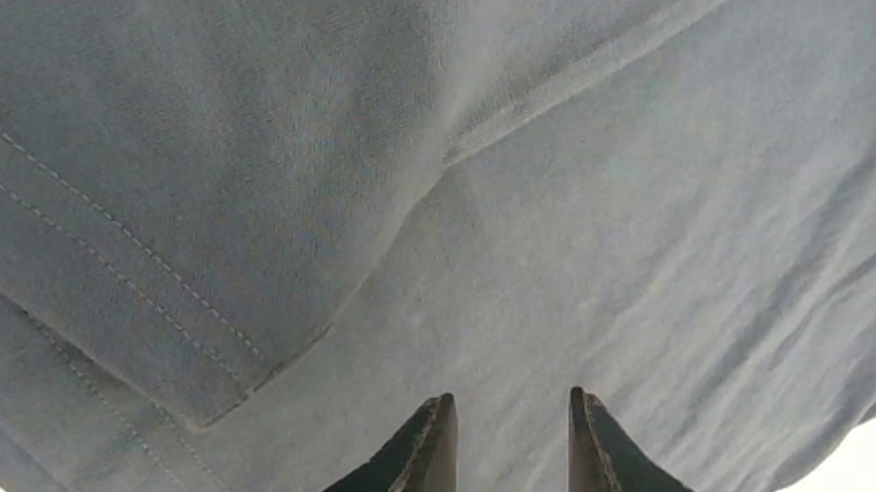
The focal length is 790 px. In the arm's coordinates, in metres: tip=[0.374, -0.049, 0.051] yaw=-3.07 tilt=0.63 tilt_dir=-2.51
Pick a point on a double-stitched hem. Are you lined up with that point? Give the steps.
Double-stitched hem: pixel (85, 239)
Spot straight below the gripper: (411, 310)
Error right in the image ≈ -0.060 m
Error up in the image ≈ 0.036 m
Image right, in the arm's axes = (cos(yaw), sin(yaw)) = (cos(-3.07), sin(-3.07)) = (-0.997, -0.072)
Image up, in the arm's axes = (-sin(yaw), cos(yaw)) = (0.072, -0.997)
Move = error right × image right + error up × image up = -0.060 × (-0.997, -0.072) + 0.036 × (0.072, -0.997) = (0.062, -0.032) m
New position = tip + move = (0.374, -0.049) + (0.062, -0.032) = (0.436, -0.081) m
Distance to move = √(0.062² + (-0.032)²) = 0.070 m
Lined up (within 0.02 m)? 0.070 ≥ 0.02, so no
